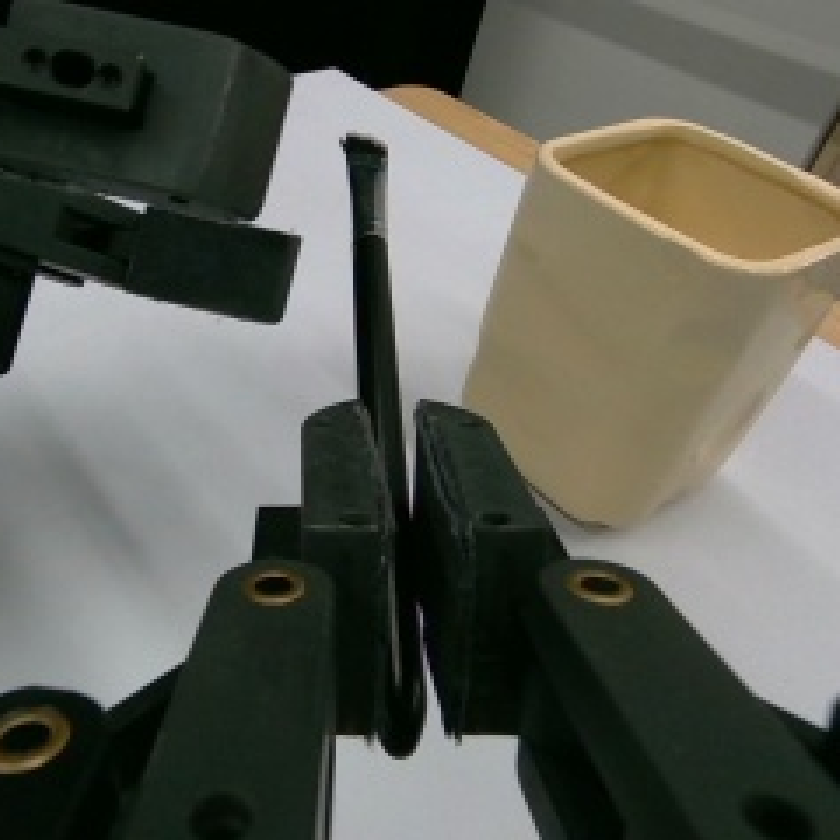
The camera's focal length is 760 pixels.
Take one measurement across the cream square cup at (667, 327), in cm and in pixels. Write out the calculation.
Actual size ~ 9.8 cm
Opposite edges: (511, 225), (772, 396)
Size in the image = sqrt((772 - 511)**2 + (396 - 225)**2) = 312 px
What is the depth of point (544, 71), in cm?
152.8
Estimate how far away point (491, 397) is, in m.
0.27
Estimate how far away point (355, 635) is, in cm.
7.5
